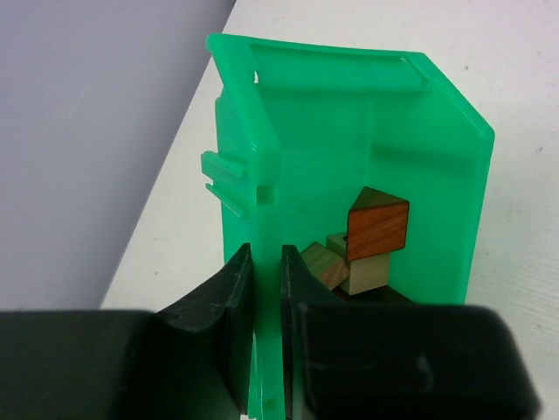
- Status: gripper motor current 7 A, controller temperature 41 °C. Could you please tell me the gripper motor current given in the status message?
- 7 A
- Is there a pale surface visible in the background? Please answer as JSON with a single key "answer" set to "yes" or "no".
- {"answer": "yes"}
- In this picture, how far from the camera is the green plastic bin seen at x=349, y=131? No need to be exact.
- About 21 centimeters
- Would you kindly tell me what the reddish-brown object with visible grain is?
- It is a wooden block.
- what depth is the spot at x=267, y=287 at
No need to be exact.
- About 12 centimeters
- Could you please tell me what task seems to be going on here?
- Gripping a bin of blocks
